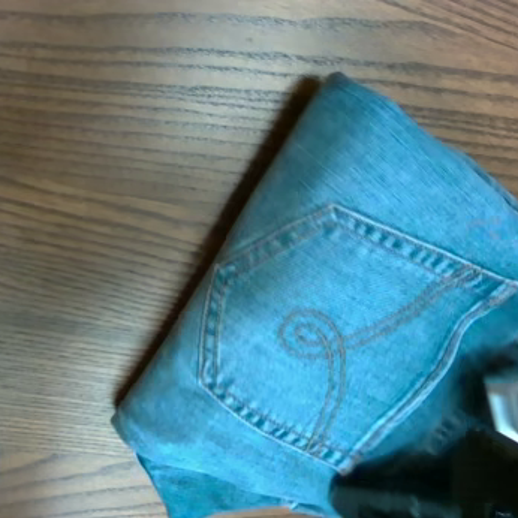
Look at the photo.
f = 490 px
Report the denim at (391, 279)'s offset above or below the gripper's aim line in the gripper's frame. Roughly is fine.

Down 3 centimeters.

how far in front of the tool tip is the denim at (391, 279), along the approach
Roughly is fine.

13 centimeters.

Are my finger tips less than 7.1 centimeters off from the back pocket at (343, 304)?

No.

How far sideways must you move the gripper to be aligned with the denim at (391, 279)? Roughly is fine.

Right 8 centimeters.

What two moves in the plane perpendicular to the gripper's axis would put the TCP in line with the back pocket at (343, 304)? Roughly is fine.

Right 6 centimeters / down 4 centimeters.

